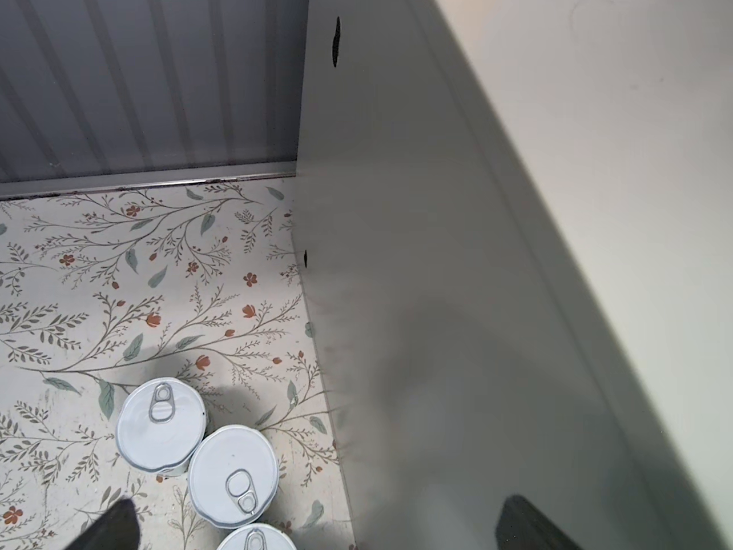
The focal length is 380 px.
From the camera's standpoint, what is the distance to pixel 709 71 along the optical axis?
14.2cm

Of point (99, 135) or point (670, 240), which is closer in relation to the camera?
point (670, 240)

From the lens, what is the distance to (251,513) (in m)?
0.29

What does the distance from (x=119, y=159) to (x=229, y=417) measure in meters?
0.36

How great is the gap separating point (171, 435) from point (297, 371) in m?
0.14

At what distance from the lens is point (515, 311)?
0.362 feet

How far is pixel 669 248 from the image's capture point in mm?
100

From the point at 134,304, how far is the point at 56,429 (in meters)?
0.14

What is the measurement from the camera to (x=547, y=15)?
5.47 inches

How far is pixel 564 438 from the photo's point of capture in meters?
0.10

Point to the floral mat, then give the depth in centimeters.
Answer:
(7,312), 36.7 centimeters

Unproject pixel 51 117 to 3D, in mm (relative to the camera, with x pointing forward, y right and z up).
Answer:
(414, -370, 172)

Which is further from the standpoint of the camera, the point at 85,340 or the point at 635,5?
the point at 85,340

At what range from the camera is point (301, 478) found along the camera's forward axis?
0.36 metres

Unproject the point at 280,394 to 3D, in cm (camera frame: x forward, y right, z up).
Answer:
(39.8, -9.5, -12.1)

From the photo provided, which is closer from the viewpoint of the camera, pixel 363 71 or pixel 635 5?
pixel 635 5

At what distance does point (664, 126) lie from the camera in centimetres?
12.3

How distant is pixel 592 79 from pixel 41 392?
47.7cm
